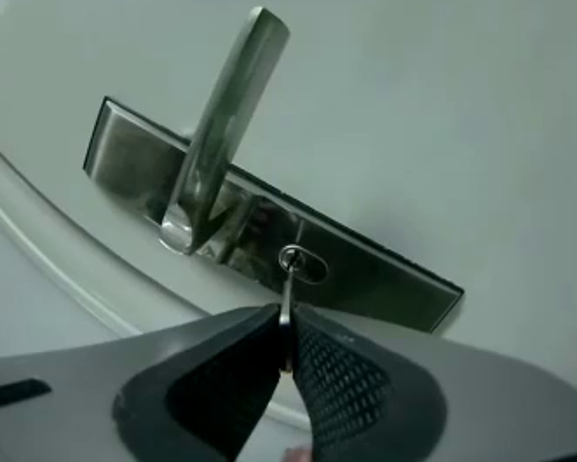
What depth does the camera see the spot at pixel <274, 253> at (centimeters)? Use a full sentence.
The spot at pixel <274, 253> lies at roughly 18.7 cm from the camera.
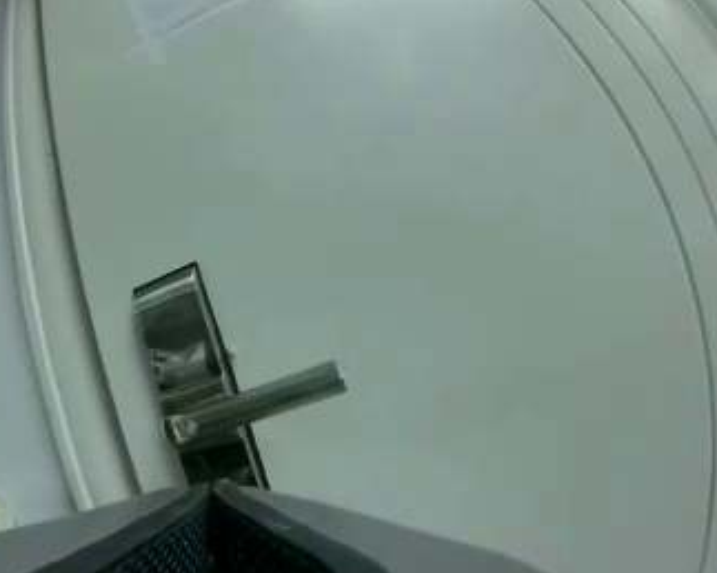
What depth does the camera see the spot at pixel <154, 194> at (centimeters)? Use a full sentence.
The spot at pixel <154, 194> lies at roughly 27.4 cm from the camera.
